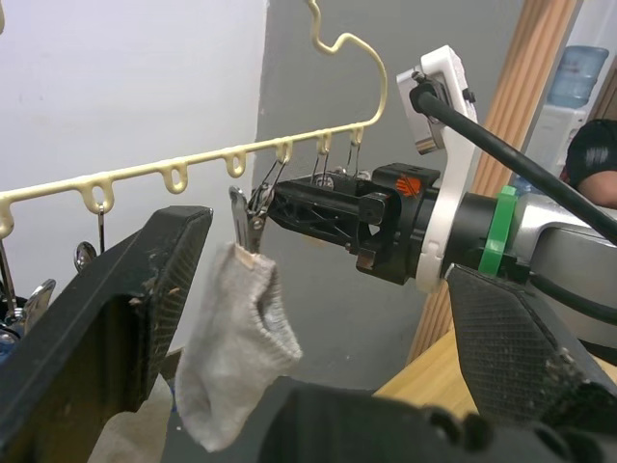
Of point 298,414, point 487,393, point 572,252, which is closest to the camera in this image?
point 298,414

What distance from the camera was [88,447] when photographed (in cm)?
7.2

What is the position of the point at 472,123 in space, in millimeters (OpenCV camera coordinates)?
(61, -41, 143)

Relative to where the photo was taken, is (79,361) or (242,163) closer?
(79,361)

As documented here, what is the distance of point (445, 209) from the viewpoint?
0.186 m

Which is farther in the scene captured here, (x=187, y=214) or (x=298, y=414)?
(x=187, y=214)

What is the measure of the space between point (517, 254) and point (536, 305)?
114mm

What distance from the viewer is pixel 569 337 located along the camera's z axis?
0.230 ft

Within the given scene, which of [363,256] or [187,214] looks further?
[363,256]

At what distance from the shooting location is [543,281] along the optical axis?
6.87 inches

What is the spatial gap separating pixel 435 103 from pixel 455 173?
4.4 centimetres

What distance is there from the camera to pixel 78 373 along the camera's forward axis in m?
0.067

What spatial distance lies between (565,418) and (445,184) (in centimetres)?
13.5

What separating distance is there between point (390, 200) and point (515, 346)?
0.405 ft

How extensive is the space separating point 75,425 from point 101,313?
24 mm

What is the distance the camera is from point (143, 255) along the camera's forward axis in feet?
0.234

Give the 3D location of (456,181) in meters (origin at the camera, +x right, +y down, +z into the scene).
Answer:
(0.070, -0.024, 0.183)

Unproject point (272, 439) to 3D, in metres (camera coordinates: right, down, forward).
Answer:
(-0.006, 0.029, 0.052)

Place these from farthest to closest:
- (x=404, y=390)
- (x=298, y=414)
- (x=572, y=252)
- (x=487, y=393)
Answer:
(x=404, y=390) → (x=572, y=252) → (x=487, y=393) → (x=298, y=414)

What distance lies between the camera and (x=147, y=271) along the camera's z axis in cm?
6.7

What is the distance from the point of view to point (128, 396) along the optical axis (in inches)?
2.74

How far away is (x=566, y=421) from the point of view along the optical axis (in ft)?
0.211

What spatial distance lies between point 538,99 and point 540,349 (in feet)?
1.594
